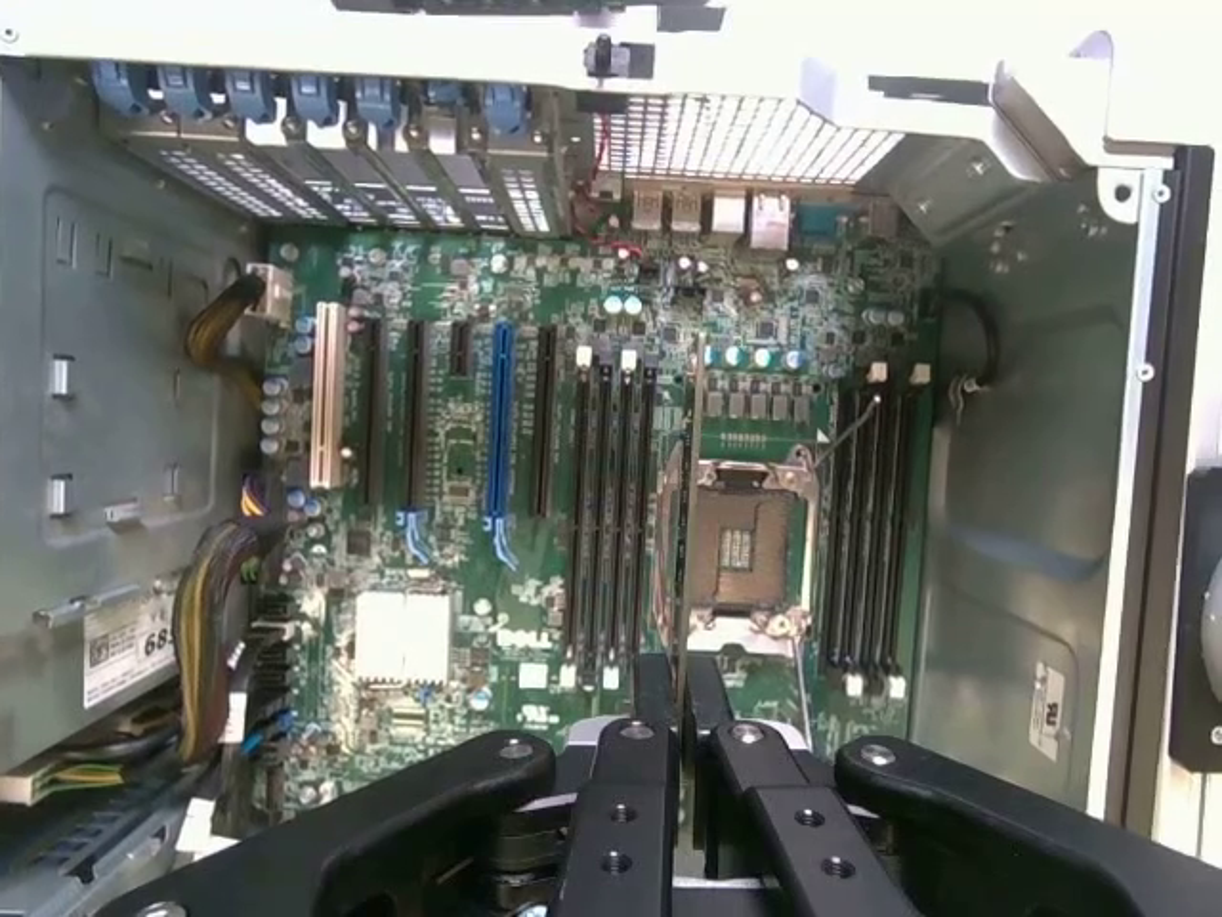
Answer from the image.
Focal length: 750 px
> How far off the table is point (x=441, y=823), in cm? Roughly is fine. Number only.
13
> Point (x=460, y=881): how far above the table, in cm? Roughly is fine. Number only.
12
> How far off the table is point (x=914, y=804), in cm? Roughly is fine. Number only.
12
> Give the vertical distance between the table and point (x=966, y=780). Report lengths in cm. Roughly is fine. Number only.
12
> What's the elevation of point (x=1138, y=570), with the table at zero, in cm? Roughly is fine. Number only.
0
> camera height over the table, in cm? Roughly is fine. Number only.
21
